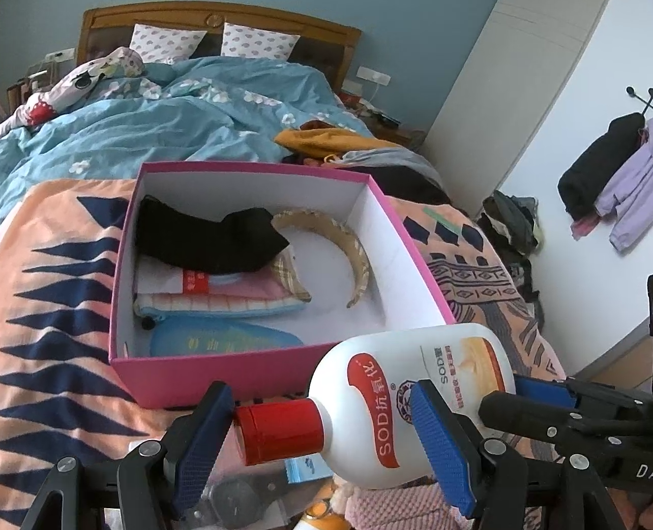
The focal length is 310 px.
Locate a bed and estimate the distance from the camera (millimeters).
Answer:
[119, 114], 688 millimeters

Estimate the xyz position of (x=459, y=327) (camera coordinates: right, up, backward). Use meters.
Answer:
(0.072, -0.032, -0.156)

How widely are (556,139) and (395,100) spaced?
1.20m

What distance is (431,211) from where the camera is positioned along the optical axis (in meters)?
0.66

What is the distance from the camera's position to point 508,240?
1.46 m

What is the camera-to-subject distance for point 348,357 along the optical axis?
0.12 m

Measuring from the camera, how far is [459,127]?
199.7cm

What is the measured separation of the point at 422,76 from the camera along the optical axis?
1.96 meters

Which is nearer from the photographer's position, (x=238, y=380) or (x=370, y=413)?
(x=370, y=413)

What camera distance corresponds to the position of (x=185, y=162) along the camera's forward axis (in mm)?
323

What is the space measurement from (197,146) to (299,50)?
1.32 meters

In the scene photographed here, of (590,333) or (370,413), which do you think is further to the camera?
(590,333)

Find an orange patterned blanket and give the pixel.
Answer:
(43,352)

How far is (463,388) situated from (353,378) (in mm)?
62

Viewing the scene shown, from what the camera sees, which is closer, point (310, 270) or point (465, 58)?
point (310, 270)

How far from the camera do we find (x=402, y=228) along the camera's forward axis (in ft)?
1.18

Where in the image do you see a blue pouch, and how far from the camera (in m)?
[219, 341], 0.268 m

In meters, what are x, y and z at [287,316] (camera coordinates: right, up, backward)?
(-0.044, -0.058, -0.347)

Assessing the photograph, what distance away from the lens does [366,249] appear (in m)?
0.43

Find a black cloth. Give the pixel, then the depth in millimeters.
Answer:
(210,241), 326 millimeters

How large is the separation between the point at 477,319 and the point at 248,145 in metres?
0.67

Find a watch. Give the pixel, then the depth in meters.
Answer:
(235,501), 0.181 meters

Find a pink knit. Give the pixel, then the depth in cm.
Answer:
[397, 510], 16.8 cm
